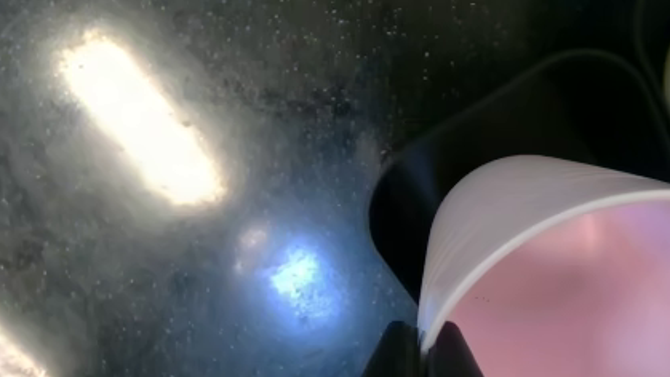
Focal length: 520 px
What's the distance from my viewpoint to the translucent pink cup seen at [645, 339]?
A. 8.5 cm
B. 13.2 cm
B
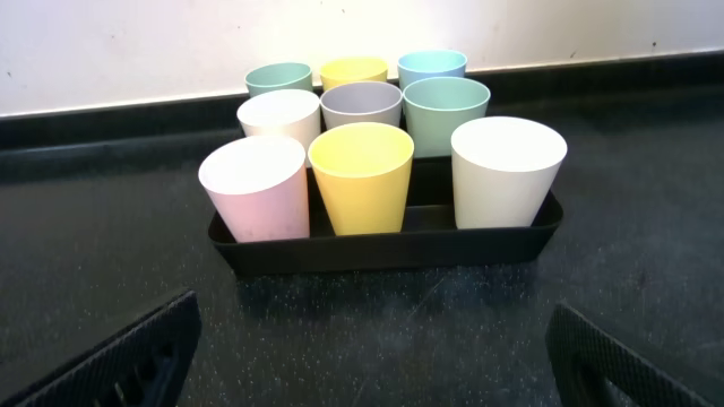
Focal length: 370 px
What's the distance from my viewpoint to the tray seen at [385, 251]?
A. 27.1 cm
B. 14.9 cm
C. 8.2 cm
A
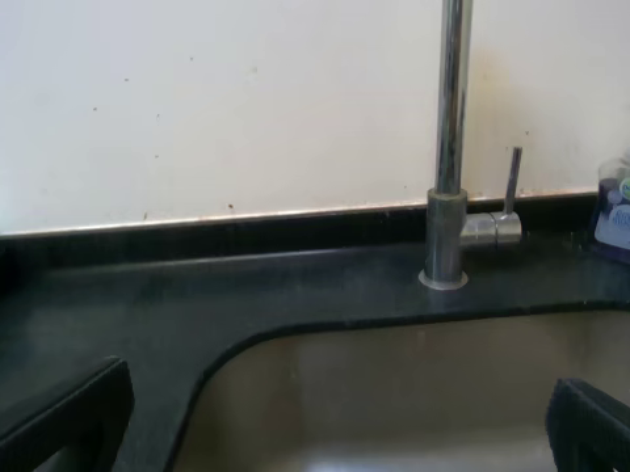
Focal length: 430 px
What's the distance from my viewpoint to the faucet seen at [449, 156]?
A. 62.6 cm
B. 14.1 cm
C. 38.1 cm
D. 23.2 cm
C
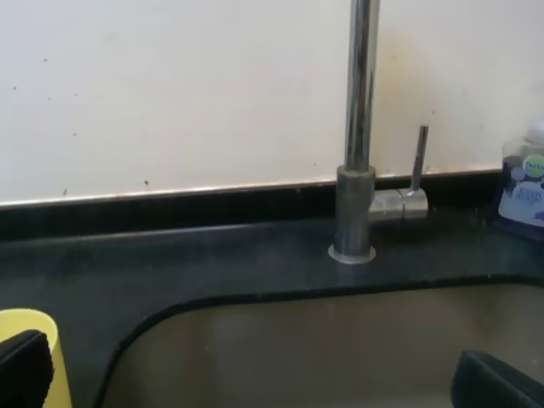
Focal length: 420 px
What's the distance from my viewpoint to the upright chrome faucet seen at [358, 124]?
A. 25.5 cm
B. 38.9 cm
B
